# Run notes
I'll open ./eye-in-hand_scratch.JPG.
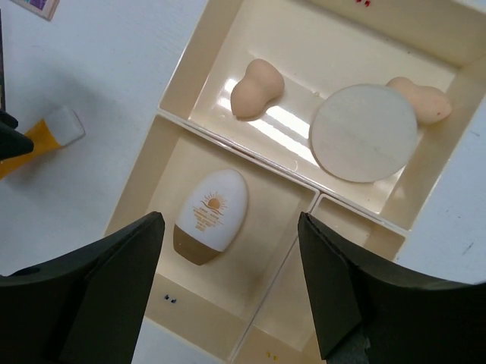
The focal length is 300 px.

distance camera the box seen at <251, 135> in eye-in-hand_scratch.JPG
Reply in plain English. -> The distance from the camera to the box seen at <251, 135> in eye-in-hand_scratch.JPG is 0.301 metres.
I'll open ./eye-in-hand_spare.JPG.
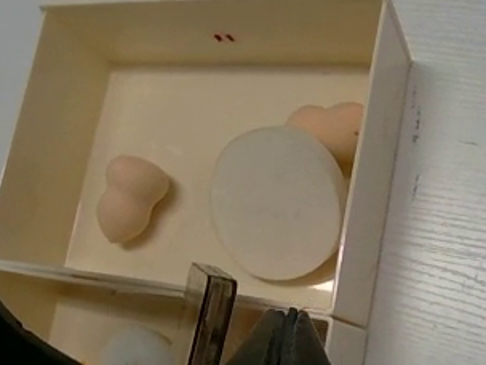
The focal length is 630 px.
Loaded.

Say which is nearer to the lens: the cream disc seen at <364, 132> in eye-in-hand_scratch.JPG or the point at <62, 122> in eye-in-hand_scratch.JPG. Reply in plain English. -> Between the cream disc seen at <364, 132> in eye-in-hand_scratch.JPG and the point at <62, 122> in eye-in-hand_scratch.JPG, the lens is nearest to the cream disc seen at <364, 132> in eye-in-hand_scratch.JPG.
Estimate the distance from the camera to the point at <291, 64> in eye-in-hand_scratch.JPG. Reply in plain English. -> The point at <291, 64> in eye-in-hand_scratch.JPG is at a depth of 0.292 metres.
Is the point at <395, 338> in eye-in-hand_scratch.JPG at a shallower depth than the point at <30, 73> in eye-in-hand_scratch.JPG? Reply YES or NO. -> YES
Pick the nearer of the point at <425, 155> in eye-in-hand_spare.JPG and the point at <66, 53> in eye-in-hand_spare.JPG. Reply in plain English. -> Comparing the point at <425, 155> in eye-in-hand_spare.JPG with the point at <66, 53> in eye-in-hand_spare.JPG, the nearer to the camera is the point at <425, 155> in eye-in-hand_spare.JPG.
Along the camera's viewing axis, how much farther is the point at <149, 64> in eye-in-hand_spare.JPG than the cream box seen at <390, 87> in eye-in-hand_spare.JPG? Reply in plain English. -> The point at <149, 64> in eye-in-hand_spare.JPG is farther from the camera than the cream box seen at <390, 87> in eye-in-hand_spare.JPG by 0.122 metres.
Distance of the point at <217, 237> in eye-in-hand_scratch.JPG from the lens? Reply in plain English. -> The point at <217, 237> in eye-in-hand_scratch.JPG sits 0.286 metres from the camera.
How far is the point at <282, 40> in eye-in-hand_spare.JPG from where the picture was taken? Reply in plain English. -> The depth of the point at <282, 40> in eye-in-hand_spare.JPG is 0.387 metres.
